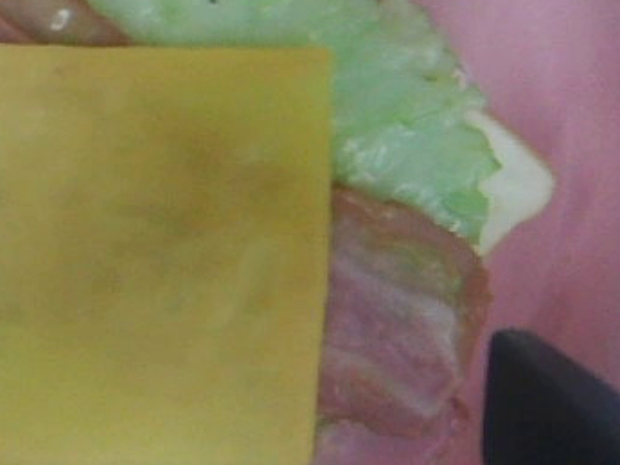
(1) does the spot at pixel (475, 13) sit closer to the lens than the spot at pixel (191, 386) does
Yes or no?
Solution: No.
(2) Estimate depth: the spot at pixel (611, 306). Reply in plain English.
Solution: Around 198 mm.
(3) What's the depth of the spot at pixel (169, 462) in this frame? Reply in plain English.
Solution: Maybe 168 mm.
(4) Would the spot at pixel (38, 277) be more than 70 mm from the camera in this shot? Yes or no?
Solution: Yes.
(5) camera to the spot at pixel (575, 322) distance pls
Reply in plain English.
Solution: Looks like 204 mm.
(6) Looking at this photo, what's the depth of the spot at pixel (220, 31)? Reply in plain English.
Solution: It's roughly 153 mm from the lens.
(7) Estimate the real-world distance between the spot at pixel (38, 277) and the spot at pixel (220, 31). Reply in plain English.
Solution: approx 52 mm
